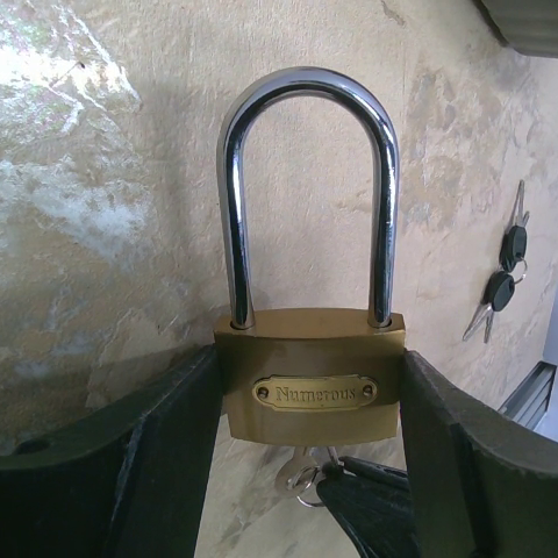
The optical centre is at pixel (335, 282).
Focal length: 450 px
### From the gripper camera's point of view, where exactly is the steel shackle? Please answer with x, y, z in m using the axes x right, y down, z forward.
[-0.009, -0.044, 0.099]

### Could you estimate the x, y, z coordinates of the brass padlock relative to the camera? I'd like them in m, and the axes are x right, y down, z forward.
[-0.007, 0.027, 0.136]

### Express the location of the key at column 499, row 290 relative to the camera as a 3D vector in m, with the axes being x right, y down, z forward.
[0.124, 0.006, 0.344]

